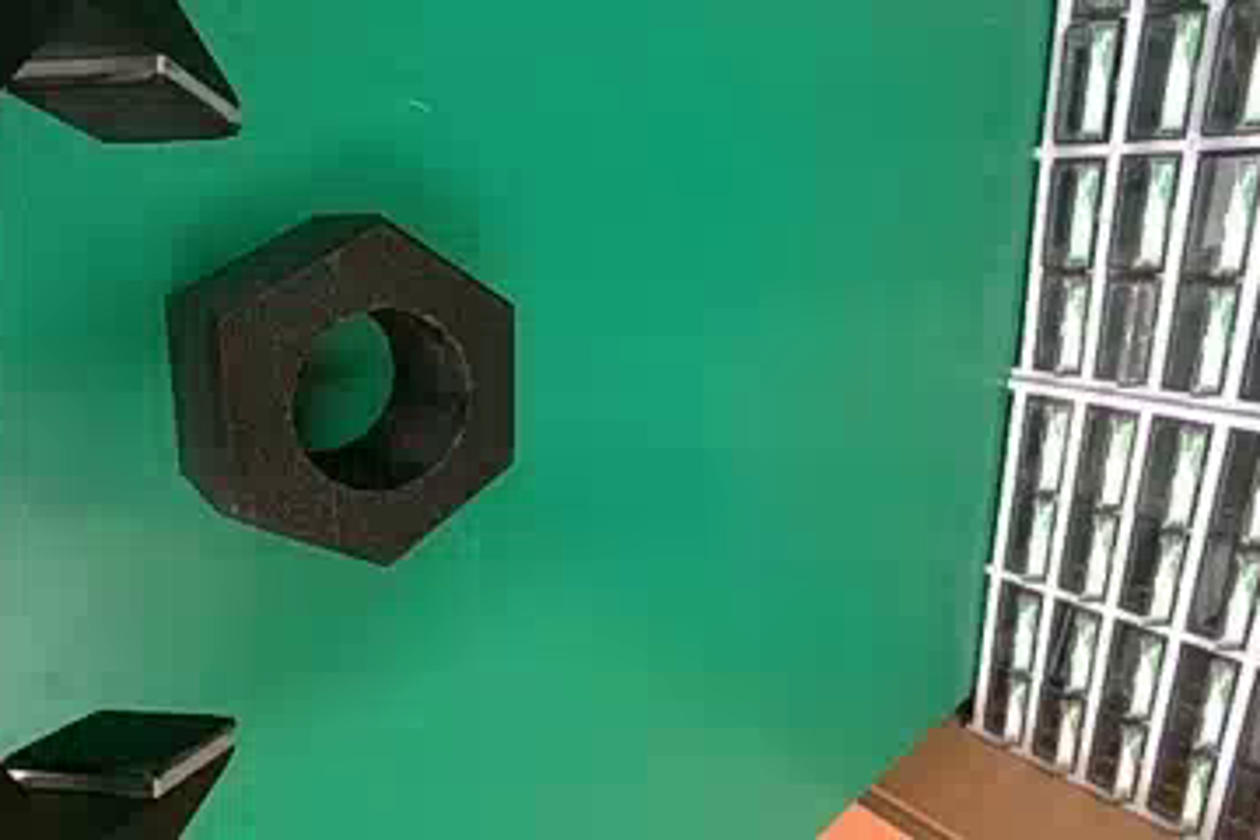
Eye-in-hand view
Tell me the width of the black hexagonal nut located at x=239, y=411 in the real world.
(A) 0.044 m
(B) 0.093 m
(B)
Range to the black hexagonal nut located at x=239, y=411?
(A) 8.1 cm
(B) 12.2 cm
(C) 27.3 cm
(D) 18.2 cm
(D)
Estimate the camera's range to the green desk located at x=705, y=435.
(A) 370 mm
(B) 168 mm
(A)
